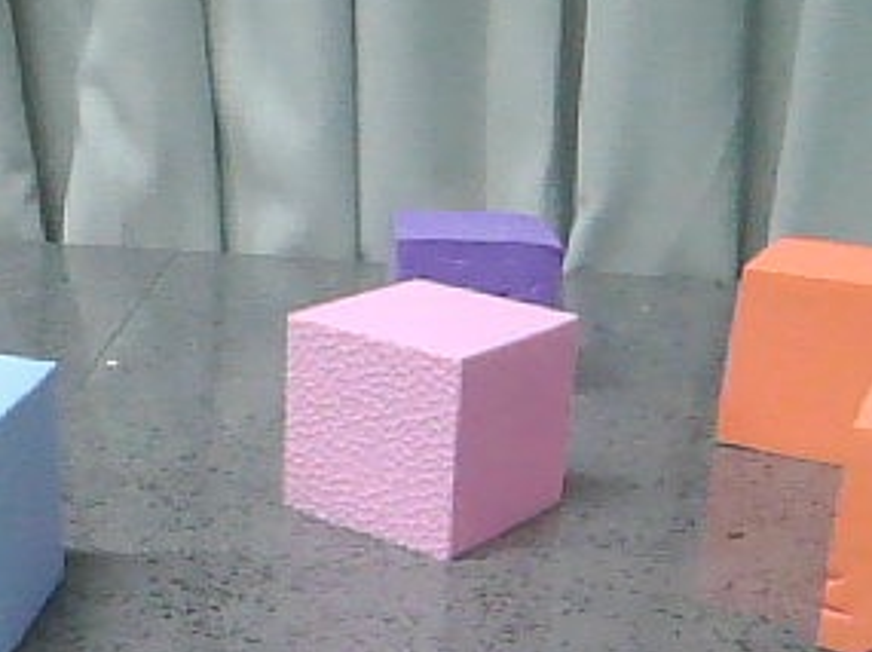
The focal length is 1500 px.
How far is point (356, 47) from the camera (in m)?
0.727
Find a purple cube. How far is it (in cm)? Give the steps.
Pixel: (494, 252)
Endpoints: (396, 258), (561, 258)
Apparent size = 561 − 396 = 165 px
True size ≈ 5.9 cm
Depth = focal length × true size / apparent size = 1500 × 5.9 / 165 = 53.6 cm
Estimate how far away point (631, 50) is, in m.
0.712
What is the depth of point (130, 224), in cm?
75.8
